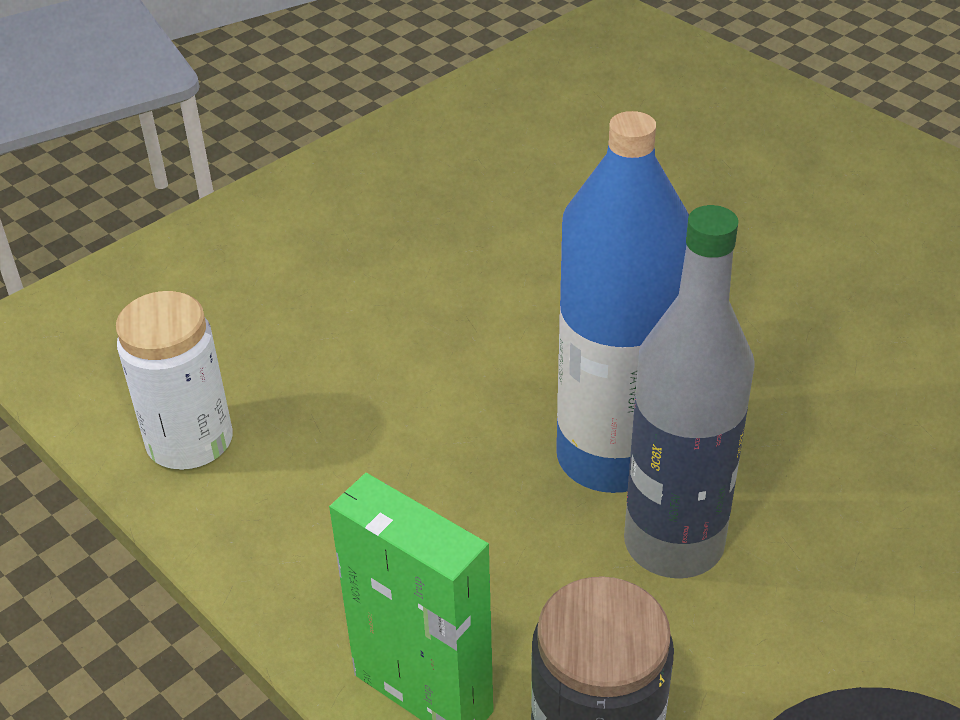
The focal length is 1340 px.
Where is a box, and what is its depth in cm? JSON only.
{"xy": [415, 602], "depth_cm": 81.0}
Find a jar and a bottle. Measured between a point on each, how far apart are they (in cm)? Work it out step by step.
Jar: pixel (601, 654), depth ≈ 80.8 cm
Bottle: pixel (613, 298), depth ≈ 91.3 cm
Difference in the image plane ≈ 22.0 cm
Depth difference = 91.3 − 80.8 = 10.5 cm
Straight-line distance = √(difference in the image plane² + depth difference²) = √(22.0² + 10.5²) = 24.4 cm
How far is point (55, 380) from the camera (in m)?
1.16
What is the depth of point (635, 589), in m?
0.84
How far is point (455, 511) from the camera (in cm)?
103.8
